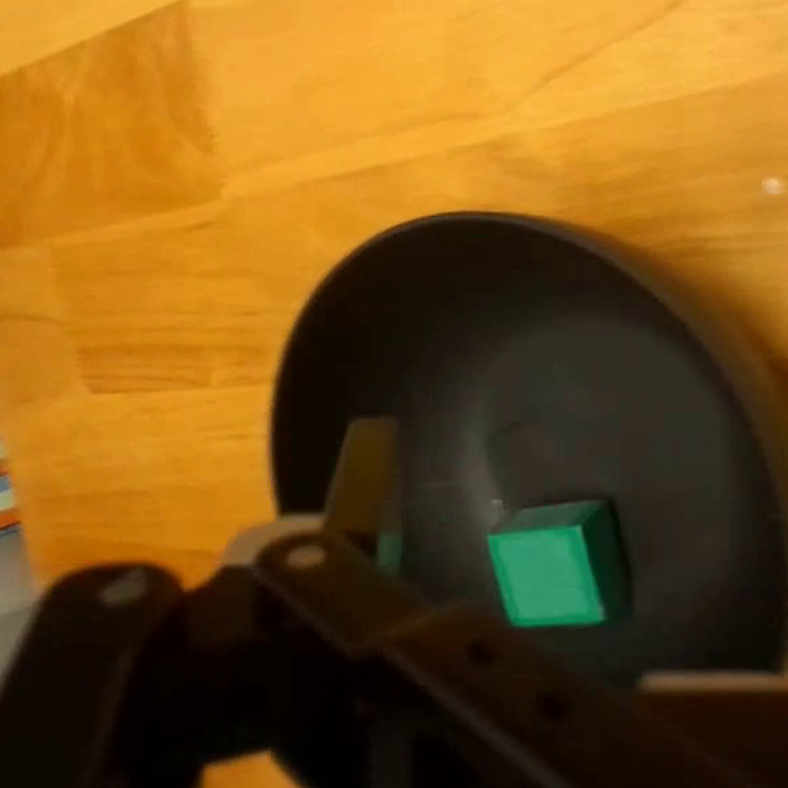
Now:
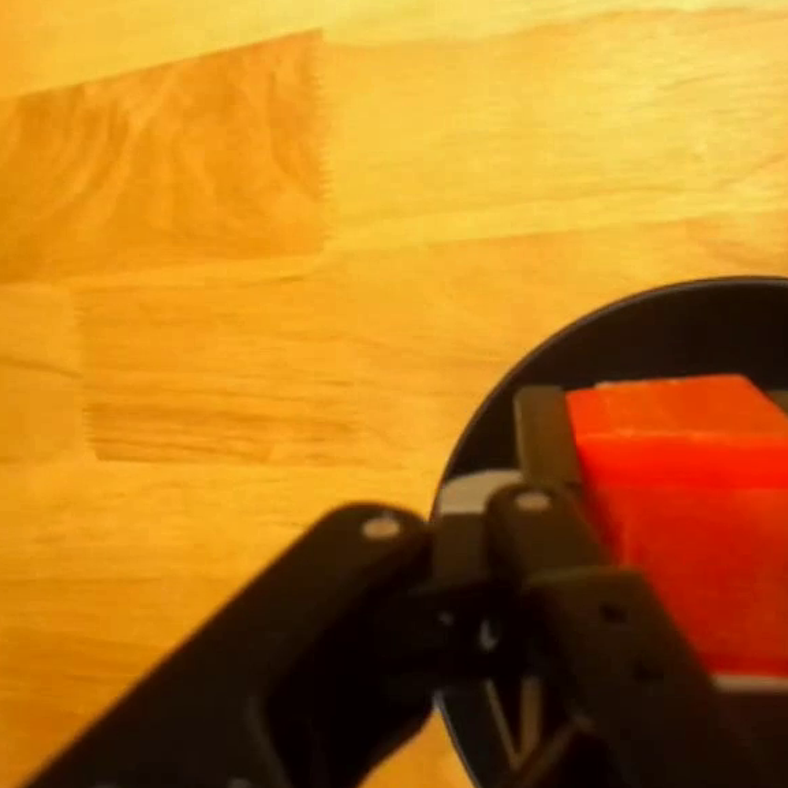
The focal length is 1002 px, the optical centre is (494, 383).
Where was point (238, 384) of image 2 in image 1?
[178, 321]
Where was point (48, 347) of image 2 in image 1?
[41, 301]
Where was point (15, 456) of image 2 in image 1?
[34, 397]
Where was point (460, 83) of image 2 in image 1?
[300, 35]
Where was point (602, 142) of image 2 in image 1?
[414, 77]
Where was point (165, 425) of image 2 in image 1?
[133, 361]
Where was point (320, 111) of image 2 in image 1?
[200, 72]
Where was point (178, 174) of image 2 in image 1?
[106, 140]
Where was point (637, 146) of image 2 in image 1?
[440, 78]
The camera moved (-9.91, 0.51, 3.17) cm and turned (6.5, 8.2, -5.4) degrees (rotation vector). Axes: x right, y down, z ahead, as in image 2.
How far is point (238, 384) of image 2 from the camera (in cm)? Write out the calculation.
In image 1: (178, 321)
Lens distortion: small
Without the rotation = (178, 321) rotated by (-6.5, -8.2, 5.4) degrees = (15, 396)
Disparity in x = 15 − 238 = -223 px
Pixels from centre = 15 − 494 = -479 px
Depth = (focal length × move right − pixels from centre × move ahead) / disparity = (1002 × (-9.91) − (-479) × 3.17) / (-223) = (-9929.82 − (-1518.43)) / (-223) = -8411.39 / (-223) = 37.7 cm
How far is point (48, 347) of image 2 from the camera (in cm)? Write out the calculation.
In image 1: (41, 301)
Lens distortion: small
Without the rotation = (41, 301) rotated by (-6.5, -8.2, 5.4) degrees = (-136, 360)
Disparity in x = -136 − 48 = -184 px
Pixels from centre = -136 − 494 = -630 px
Depth = (focal length × move right − pixels from centre × move ahead) / disparity = (1002 × (-9.91) − (-630) × 3.17) / (-184) = (-9929.82 − (-1997.1)) / (-184) = -7932.72 / (-184) = 43.1 cm
